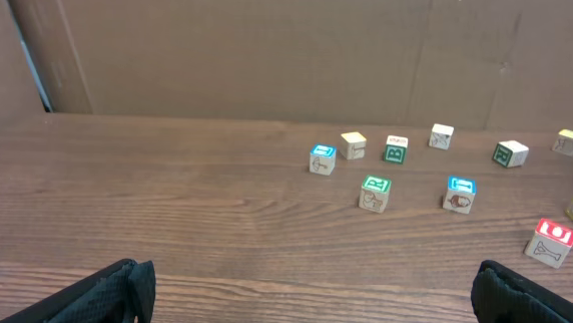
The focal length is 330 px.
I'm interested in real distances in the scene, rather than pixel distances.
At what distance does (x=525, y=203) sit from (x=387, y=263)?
224mm

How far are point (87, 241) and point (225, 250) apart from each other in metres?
0.149

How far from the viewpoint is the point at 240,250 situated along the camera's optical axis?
13.16 inches

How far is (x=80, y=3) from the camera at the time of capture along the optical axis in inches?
23.99

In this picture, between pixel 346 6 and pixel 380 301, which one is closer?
pixel 380 301

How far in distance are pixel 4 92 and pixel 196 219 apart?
0.541 m

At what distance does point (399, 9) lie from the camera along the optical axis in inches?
20.54

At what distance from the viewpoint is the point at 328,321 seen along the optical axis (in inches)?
10.34

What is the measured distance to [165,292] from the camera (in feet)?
0.955

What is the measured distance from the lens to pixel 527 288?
0.070 meters

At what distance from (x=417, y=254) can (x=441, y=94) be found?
0.366 m

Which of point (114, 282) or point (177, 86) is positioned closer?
point (114, 282)

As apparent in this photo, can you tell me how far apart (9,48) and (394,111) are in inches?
29.32

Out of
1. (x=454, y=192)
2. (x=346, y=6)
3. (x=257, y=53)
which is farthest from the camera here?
(x=257, y=53)

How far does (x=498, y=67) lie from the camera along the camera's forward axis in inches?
21.41

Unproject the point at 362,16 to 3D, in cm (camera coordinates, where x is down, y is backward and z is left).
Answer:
(-24.1, -53.7, -12.6)

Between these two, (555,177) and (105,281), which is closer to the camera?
(105,281)

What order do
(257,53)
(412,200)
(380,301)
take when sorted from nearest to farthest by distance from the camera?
(380,301) → (412,200) → (257,53)

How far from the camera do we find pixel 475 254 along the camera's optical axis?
12.70 inches

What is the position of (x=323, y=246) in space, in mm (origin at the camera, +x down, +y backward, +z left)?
(88, -336, -38)

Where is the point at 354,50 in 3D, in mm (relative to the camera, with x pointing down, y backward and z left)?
(-194, -566, -119)

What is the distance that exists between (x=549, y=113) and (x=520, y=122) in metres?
0.049

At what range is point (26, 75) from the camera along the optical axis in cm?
67.8
